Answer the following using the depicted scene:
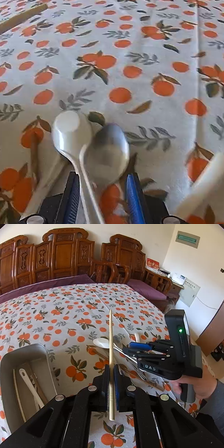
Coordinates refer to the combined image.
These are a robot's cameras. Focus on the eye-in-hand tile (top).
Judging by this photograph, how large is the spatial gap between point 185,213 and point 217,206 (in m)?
0.03

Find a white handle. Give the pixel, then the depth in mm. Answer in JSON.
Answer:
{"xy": [207, 185], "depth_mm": 129}

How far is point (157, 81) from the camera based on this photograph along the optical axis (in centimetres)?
21.3

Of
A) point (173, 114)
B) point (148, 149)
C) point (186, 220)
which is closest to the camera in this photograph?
point (186, 220)

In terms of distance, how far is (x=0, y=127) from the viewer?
19.0 centimetres

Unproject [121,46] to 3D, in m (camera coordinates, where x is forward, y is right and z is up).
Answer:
(0.265, 0.013, 0.080)

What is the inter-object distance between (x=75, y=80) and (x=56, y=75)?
0.03m

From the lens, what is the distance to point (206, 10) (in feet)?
1.14

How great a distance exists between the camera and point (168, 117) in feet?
0.59

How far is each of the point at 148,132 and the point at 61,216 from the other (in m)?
0.11

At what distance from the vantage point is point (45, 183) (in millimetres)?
147

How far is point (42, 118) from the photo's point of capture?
0.19m

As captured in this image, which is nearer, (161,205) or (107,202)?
(161,205)

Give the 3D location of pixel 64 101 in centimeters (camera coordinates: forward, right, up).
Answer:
(20.6, -4.4, 1.0)

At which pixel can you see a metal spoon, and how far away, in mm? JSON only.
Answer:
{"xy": [110, 151], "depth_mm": 157}

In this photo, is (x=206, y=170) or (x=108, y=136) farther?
(x=108, y=136)

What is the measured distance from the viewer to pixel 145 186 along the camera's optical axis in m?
0.14

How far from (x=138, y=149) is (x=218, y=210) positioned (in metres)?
0.07

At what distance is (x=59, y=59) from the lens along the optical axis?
0.852 feet
